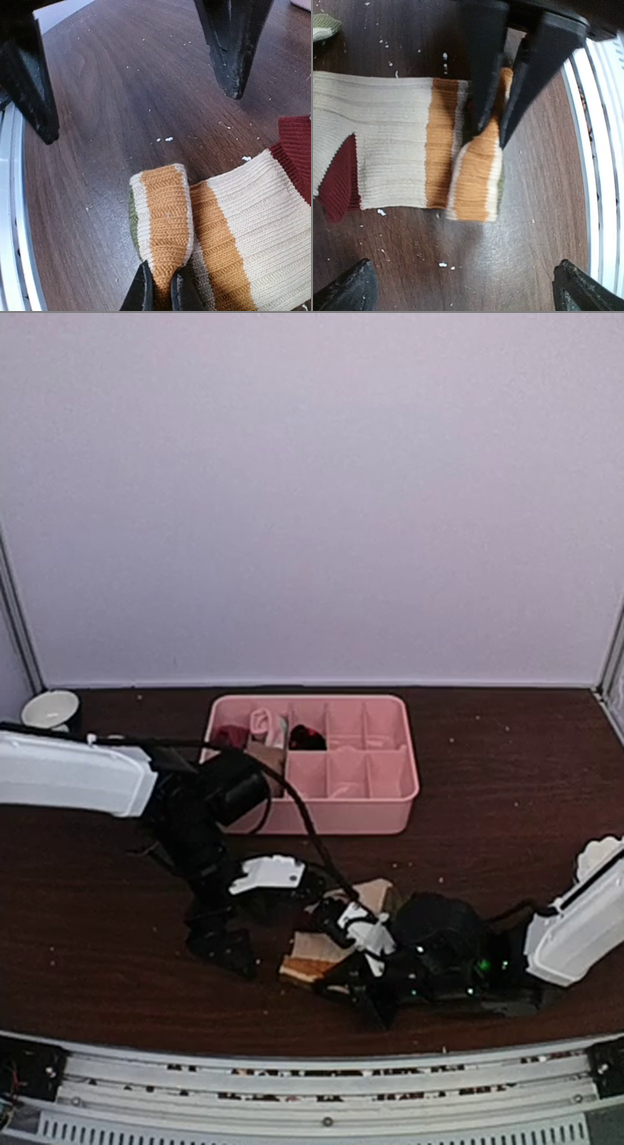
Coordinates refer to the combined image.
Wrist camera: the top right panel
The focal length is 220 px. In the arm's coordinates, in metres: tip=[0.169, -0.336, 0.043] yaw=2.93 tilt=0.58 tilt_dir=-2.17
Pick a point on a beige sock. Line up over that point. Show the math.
Beige sock: pixel (380, 155)
Going straight down, the gripper lands at: (451, 251)
Error right in the picture ~ -0.043 m
Error up in the picture ~ 0.059 m
Picture right, in the arm's axes = (cos(yaw), sin(yaw)) = (cos(2.93), sin(2.93)) = (-0.978, 0.210)
Picture up, in the arm's axes = (-sin(yaw), cos(yaw)) = (-0.210, -0.978)
Move = error right * picture right + error up * picture up = -0.043 * (-0.978, 0.210) + 0.059 * (-0.210, -0.978) = (0.030, -0.067) m
Target = tip + move = (0.169, -0.336) + (0.030, -0.067) = (0.199, -0.403) m
Length of the move = sqrt(0.030**2 + (-0.067)**2) = 0.073 m
Lined up to begin with (within 0.02 m)? 0.073 >= 0.02, so no
